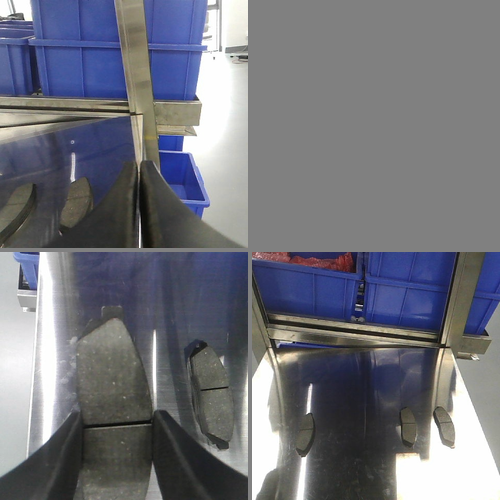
depth to the point at (x=41, y=28)	26.9 inches.
estimated depth of the open blue bin located at (x=184, y=178)	53.6 inches.
deeper object, the point at (x=183, y=232) vs the point at (x=173, y=25)	The point at (x=173, y=25).
farther one between the point at (x=68, y=96) and the point at (x=164, y=224)	The point at (x=68, y=96).
the point at (x=75, y=67) distance to camera	28.3 inches.
the point at (x=140, y=170) z-depth	4.5 inches.
direct distance the open blue bin located at (x=184, y=178)–the point at (x=41, y=28)	40.1 inches.
